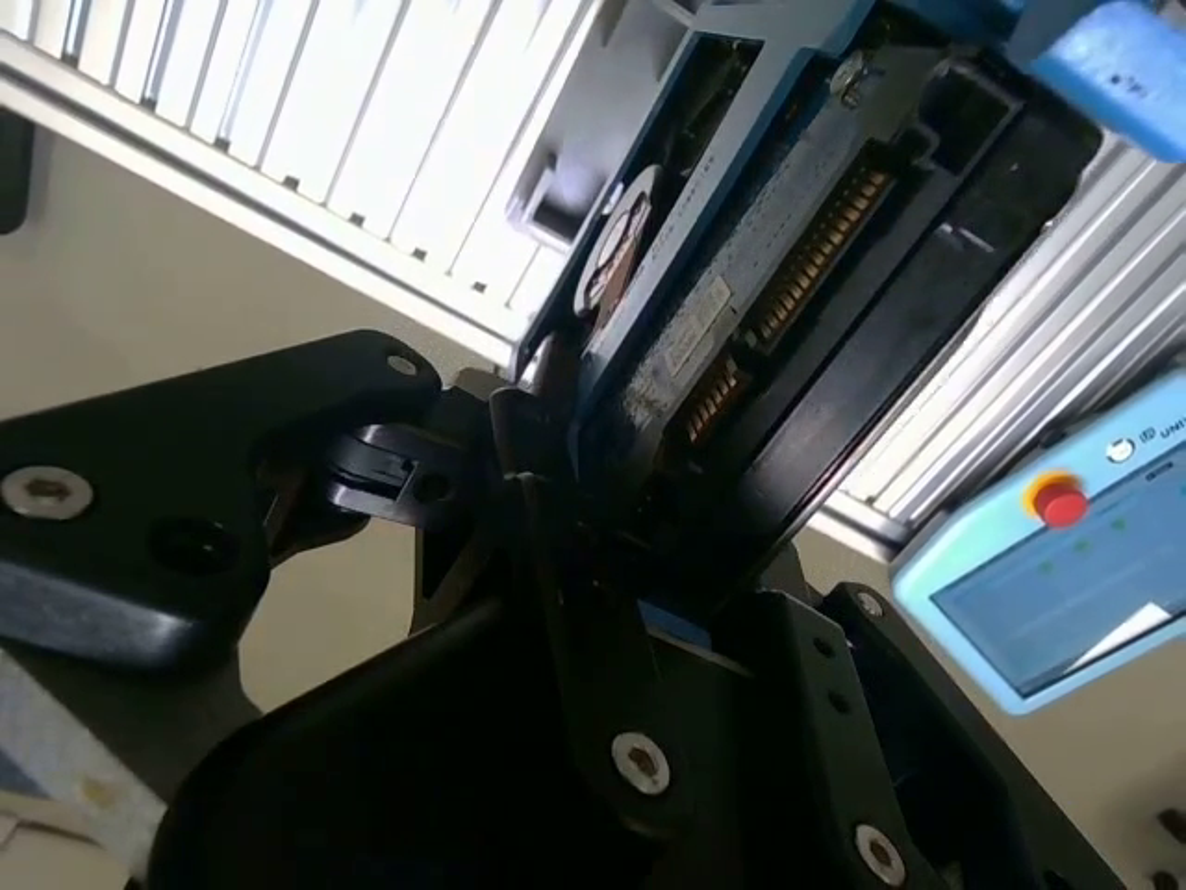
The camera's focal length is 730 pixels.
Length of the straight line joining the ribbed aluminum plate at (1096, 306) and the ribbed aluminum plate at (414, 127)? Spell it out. forty-three centimetres
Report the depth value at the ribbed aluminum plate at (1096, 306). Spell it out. forty-six centimetres
